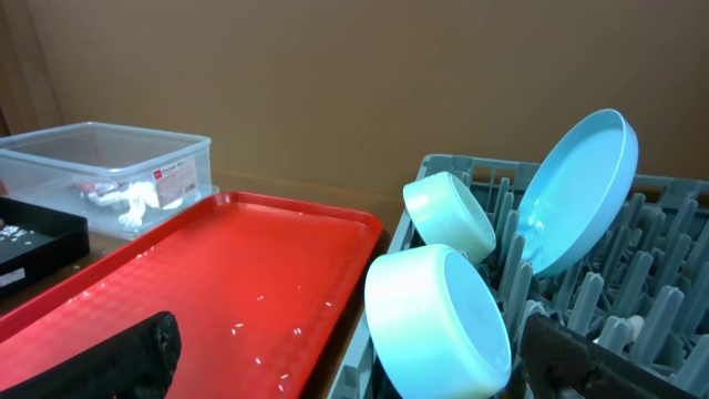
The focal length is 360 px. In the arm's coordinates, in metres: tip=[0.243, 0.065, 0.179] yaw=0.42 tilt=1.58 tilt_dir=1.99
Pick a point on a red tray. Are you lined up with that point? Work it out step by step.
Red tray: at (249, 265)
Going straight down, the gripper lands: below the image
Offset right in the image ≈ -0.122 m
Offset up in the image ≈ 0.302 m
Image right, in the arm's axes = (cos(yaw), sin(yaw)) = (cos(0.42), sin(0.42)) = (0.913, 0.408)
Image up, in the arm's axes = (-sin(yaw), cos(yaw)) = (-0.408, 0.913)
Move = offset right · image right + offset up · image up = -0.122 · (0.913, 0.408) + 0.302 · (-0.408, 0.913) = (-0.235, 0.226) m
Goal = tip + move = (0.243, 0.065) + (-0.235, 0.226) = (0.008, 0.291) m
Distance to move = √((-0.235)² + 0.226²) = 0.326 m
Lined up (within 0.02 m)? 0.326 ≥ 0.02, so no
